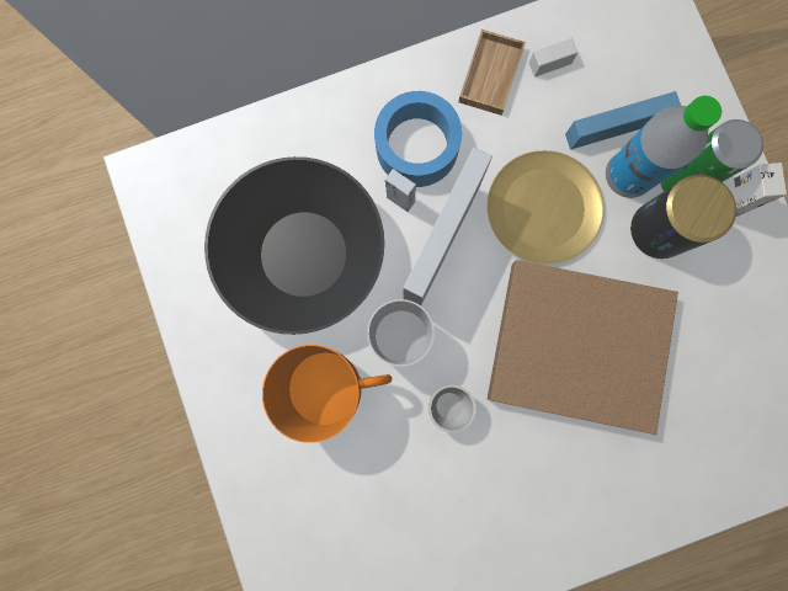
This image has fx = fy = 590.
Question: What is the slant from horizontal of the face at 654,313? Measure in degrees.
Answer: 0 degrees

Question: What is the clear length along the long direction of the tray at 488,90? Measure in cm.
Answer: 9 centimetres

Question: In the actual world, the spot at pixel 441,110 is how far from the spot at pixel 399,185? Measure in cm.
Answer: 12 centimetres

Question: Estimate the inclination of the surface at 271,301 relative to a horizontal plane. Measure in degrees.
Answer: 51 degrees

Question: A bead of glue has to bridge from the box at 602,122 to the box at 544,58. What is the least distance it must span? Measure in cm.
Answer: 8 centimetres

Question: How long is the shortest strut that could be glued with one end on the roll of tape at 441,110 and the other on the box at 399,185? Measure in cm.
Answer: 1 centimetre

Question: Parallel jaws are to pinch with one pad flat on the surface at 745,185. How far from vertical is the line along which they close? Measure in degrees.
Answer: 90 degrees

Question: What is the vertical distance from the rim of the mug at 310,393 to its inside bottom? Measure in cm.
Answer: 11 centimetres

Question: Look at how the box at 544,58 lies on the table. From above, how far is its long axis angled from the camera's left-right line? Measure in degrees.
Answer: 20 degrees

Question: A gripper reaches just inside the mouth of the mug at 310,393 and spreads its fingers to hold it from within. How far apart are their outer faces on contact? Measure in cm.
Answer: 10 centimetres

